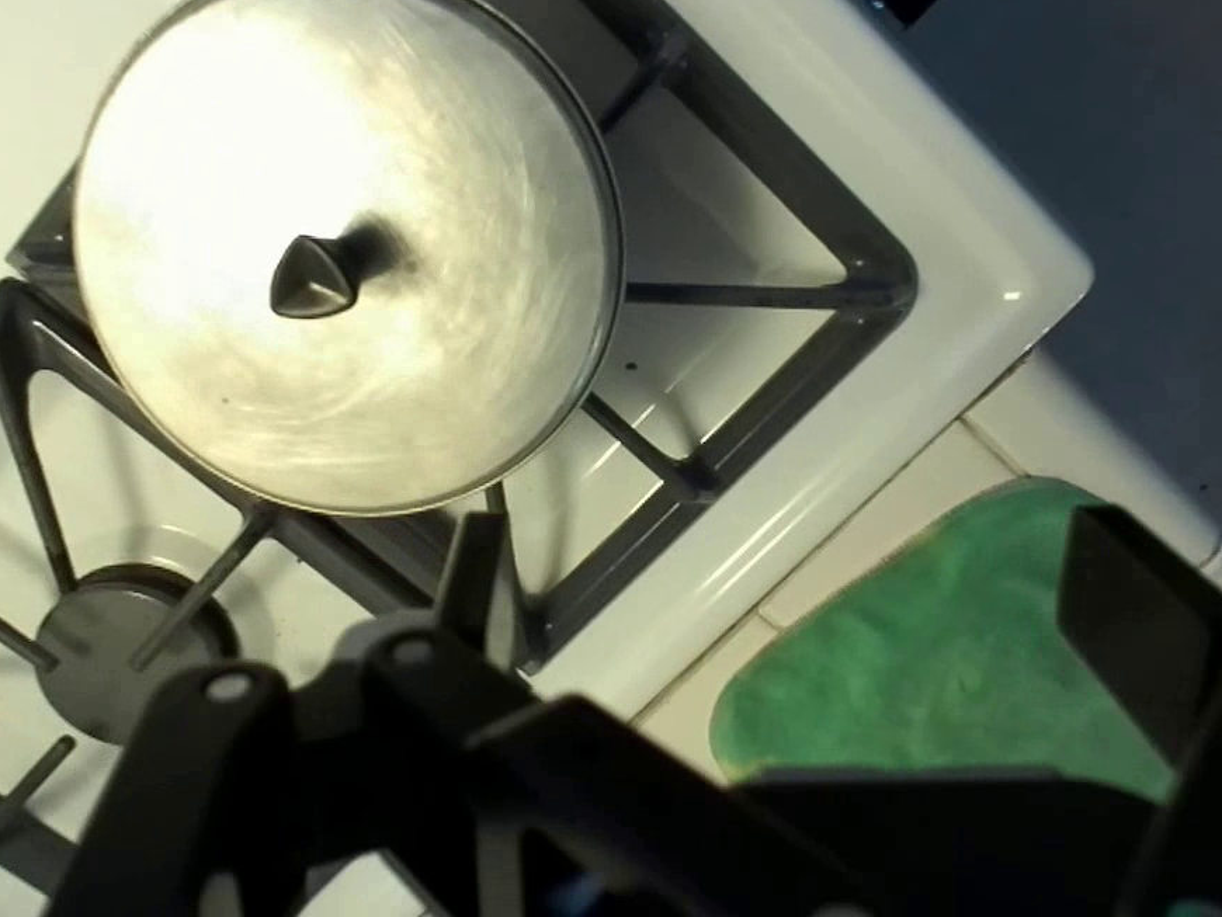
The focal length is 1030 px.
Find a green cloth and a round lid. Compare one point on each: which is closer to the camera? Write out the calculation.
Green cloth: pixel (926, 676), depth ≈ 43.4 cm
Round lid: pixel (351, 238), depth ≈ 29.4 cm
Compare the depths: 29.4 < 43.4
Answer: round lid
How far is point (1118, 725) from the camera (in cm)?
44.4
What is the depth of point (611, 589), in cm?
43.0
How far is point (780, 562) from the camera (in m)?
0.43
